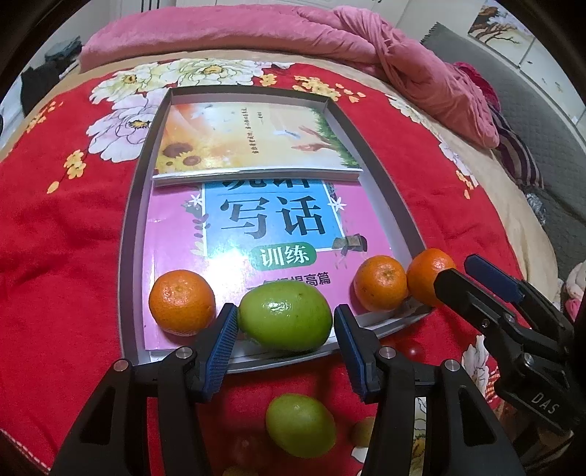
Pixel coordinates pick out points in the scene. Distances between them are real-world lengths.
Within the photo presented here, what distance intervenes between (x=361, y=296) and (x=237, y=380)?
100mm

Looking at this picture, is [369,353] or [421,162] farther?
[421,162]

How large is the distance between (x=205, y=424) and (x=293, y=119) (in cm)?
31.3

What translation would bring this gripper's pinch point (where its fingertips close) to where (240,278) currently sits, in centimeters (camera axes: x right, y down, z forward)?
(-3.3, -1.6, 2.1)

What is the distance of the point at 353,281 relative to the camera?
6.27 inches

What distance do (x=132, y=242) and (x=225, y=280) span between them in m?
0.071

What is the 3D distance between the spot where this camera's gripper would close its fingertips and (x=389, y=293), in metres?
0.070

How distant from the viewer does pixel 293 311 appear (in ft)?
0.325

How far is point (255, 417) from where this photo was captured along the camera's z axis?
113 millimetres

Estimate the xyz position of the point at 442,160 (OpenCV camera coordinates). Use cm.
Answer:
(27.4, -16.1, 31.2)

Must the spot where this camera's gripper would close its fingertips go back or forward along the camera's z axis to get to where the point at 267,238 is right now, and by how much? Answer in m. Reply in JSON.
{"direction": "forward", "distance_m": 0.040}

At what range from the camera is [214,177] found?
0.177 m

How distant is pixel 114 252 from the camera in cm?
13.5

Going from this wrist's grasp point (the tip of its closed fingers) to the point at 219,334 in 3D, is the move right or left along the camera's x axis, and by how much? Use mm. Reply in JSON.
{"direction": "left", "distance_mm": 29}

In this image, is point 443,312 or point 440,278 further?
point 443,312

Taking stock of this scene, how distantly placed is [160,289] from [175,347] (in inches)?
1.59

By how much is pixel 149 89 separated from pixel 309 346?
1.242 ft

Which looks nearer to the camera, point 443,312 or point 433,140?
point 443,312

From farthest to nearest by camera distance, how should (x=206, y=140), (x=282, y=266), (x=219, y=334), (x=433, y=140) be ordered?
(x=433, y=140)
(x=206, y=140)
(x=282, y=266)
(x=219, y=334)

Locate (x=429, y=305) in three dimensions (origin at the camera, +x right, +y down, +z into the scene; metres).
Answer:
(0.104, 0.041, 0.140)

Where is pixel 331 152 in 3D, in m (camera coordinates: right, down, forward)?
(0.046, -0.107, 0.227)

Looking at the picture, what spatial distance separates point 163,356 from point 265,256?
99mm

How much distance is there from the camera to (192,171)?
0.167 metres

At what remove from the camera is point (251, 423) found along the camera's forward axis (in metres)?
0.110

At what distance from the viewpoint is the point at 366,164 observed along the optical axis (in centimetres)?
23.2

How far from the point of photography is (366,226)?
204 millimetres

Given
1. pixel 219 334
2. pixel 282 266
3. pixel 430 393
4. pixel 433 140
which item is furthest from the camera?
pixel 433 140
